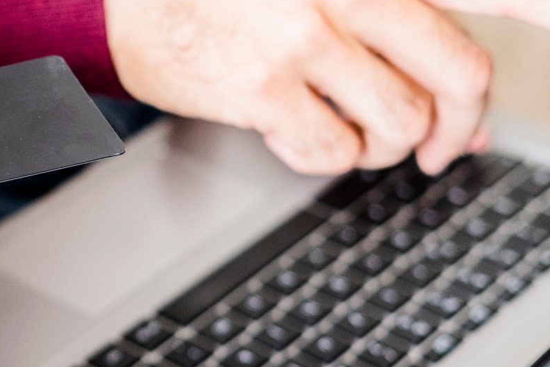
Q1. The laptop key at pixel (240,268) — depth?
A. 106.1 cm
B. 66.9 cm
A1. B

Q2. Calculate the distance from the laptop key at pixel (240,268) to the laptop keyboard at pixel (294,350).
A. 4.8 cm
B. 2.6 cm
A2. A

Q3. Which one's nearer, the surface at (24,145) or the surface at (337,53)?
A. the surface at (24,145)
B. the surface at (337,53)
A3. A

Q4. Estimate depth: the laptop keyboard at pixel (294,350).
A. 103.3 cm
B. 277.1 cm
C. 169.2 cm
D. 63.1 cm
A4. D

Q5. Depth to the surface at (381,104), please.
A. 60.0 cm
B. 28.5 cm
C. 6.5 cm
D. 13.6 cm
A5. A

